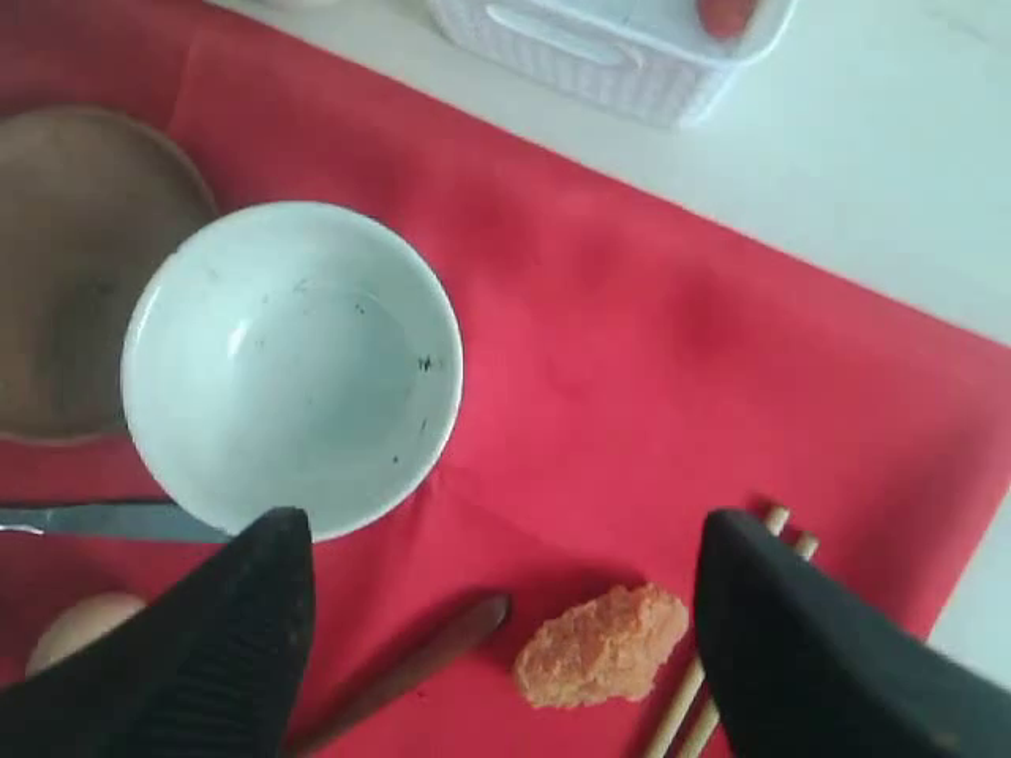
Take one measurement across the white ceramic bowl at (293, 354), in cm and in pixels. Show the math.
Real size ≈ 12.7 cm
Edge pixels: (124, 357), (461, 381)
Size in the image = √((461 − 124)² + (381 − 357)²) = 338 px
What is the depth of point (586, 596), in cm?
32.1
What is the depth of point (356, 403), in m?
0.331
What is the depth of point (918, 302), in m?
0.322
